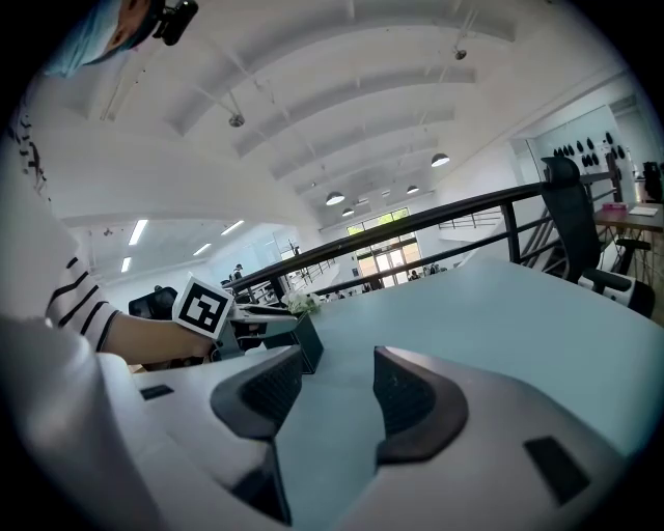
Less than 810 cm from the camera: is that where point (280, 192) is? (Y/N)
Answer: Y
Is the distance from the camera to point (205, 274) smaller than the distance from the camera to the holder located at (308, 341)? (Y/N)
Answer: N
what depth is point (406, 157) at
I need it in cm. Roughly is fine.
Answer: 489 cm
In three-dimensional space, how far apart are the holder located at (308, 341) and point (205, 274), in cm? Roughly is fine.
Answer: 760 cm
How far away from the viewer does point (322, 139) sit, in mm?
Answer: 3483 mm
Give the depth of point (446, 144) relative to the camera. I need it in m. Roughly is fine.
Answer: 3.82 m
